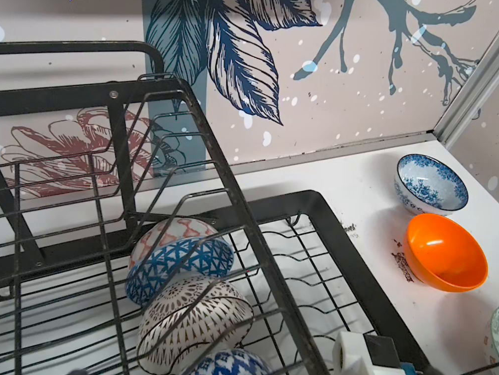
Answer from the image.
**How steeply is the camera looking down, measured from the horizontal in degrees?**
46°.

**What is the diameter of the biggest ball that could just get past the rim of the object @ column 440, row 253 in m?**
0.100 m.

